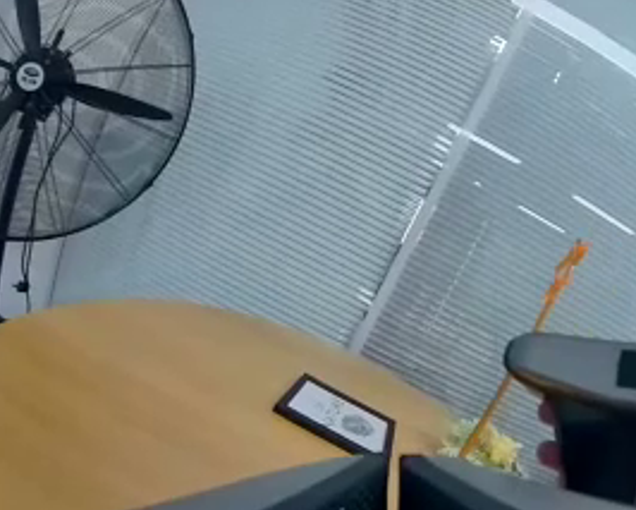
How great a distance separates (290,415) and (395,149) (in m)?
0.735

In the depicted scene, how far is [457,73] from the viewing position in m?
0.912

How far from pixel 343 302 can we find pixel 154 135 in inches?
26.77

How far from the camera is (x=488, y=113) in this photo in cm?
89.5

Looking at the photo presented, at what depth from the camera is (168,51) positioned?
2.788 feet

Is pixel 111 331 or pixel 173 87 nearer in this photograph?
pixel 111 331

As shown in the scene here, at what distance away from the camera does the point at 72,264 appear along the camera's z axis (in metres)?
1.212

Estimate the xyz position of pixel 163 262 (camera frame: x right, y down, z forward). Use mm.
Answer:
(-487, 19, 1127)

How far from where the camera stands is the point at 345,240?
3.290 ft

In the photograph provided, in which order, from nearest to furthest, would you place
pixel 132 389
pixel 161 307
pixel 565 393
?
pixel 565 393 < pixel 132 389 < pixel 161 307

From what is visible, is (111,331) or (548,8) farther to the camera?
(548,8)

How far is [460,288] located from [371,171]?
408mm

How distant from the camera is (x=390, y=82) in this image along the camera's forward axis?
3.131 ft

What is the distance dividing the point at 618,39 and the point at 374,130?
0.828m

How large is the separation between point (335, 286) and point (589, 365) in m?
0.880

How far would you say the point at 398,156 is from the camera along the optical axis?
3.152 ft

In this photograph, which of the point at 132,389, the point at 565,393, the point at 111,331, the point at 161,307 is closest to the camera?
the point at 565,393

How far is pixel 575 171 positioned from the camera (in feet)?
2.768

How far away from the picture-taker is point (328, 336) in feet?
3.361

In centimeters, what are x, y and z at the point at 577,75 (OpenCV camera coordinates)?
(72.7, -54.4, 82.6)

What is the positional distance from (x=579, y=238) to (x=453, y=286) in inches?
15.61

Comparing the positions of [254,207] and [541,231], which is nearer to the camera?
[541,231]

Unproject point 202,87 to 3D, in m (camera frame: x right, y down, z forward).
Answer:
(-0.366, -0.513, 1.073)
